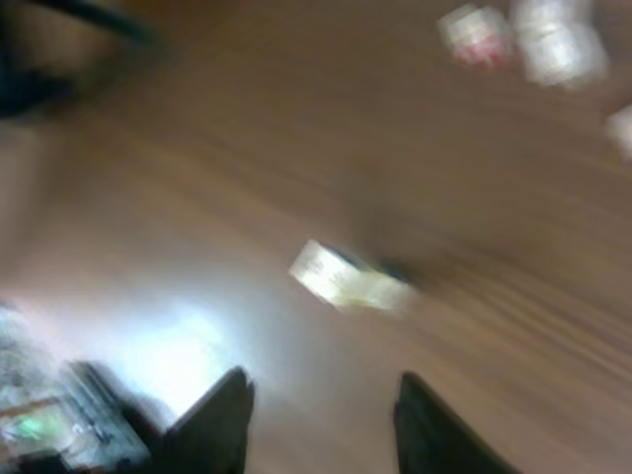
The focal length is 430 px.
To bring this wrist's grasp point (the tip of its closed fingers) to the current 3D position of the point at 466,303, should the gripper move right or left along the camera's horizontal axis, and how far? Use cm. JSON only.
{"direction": "right", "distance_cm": 12.8}

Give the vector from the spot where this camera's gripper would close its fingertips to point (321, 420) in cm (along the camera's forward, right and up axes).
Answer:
(31.2, 0.5, -14.0)

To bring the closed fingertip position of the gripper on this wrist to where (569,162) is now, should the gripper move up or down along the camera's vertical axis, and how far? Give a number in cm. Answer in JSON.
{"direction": "up", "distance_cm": 9.5}

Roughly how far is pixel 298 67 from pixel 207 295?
0.957 ft

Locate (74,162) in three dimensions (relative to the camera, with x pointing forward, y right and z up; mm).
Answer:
(707, -400, 123)

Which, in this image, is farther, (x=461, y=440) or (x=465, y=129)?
(x=465, y=129)

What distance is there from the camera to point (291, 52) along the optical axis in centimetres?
51.9

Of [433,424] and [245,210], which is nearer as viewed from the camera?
[433,424]

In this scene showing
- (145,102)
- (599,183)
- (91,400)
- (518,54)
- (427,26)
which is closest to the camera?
(599,183)

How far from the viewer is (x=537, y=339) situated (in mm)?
331

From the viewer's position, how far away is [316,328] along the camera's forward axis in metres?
0.429

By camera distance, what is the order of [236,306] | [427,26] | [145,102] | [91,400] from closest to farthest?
[427,26] → [236,306] → [91,400] → [145,102]

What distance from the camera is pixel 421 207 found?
39.9 centimetres

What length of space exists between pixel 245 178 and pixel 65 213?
1.204ft

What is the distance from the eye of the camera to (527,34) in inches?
14.44

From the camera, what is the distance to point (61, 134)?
2.445 feet

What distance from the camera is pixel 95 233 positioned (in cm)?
63.9

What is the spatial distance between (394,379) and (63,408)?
46.0 centimetres

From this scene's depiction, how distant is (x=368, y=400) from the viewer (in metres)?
0.389

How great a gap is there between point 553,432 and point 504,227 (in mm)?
162

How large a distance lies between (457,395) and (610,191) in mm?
202

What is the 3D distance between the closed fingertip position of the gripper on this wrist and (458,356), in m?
0.297

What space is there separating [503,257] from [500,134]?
11.0 cm

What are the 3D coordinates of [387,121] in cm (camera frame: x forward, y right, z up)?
(43.5, 7.3, 11.7)

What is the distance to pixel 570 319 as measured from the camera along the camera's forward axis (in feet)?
1.060

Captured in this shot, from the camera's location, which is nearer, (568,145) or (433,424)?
(433,424)

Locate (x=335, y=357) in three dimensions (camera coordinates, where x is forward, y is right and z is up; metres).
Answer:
(0.413, 0.019, -0.116)
